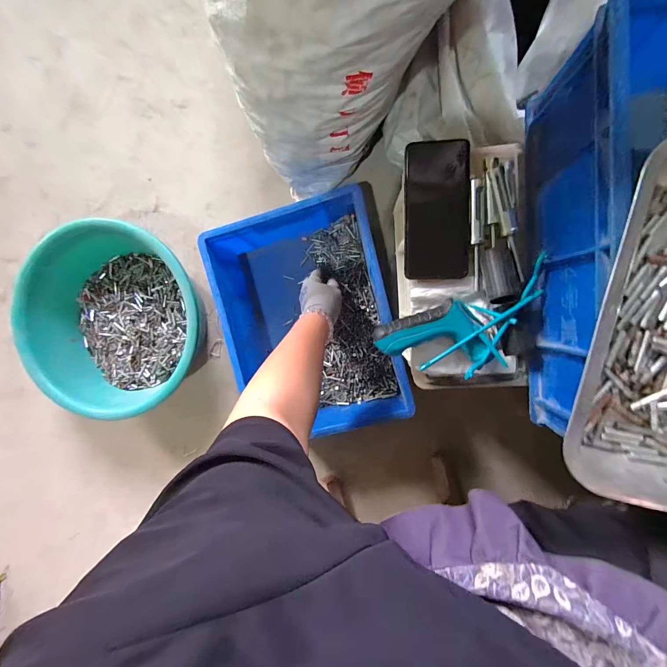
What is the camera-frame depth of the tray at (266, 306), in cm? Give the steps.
Edge pixels: (279, 209), (333, 434)
Physical span across the line of sight ≈ 45.3 cm
Apparent span = √((333 − 279)² + (434 − 209)²) = 231 px
Focal length ≈ 320 px
Distance = focal length × physical span / apparent span = 320 × 45.3 / 231 = 62.8 cm
